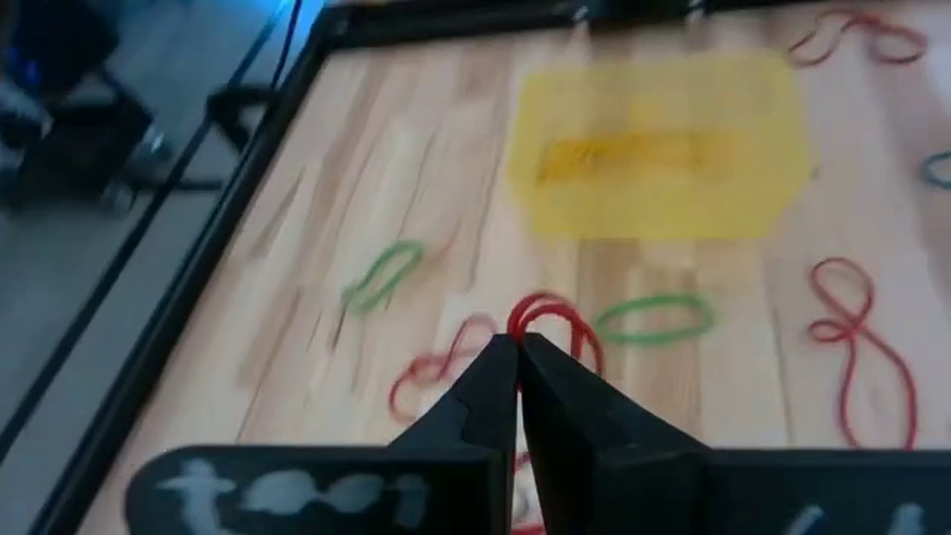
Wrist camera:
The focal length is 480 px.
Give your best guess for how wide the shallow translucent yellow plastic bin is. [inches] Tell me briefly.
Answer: Around 7.4 in, I'd say.
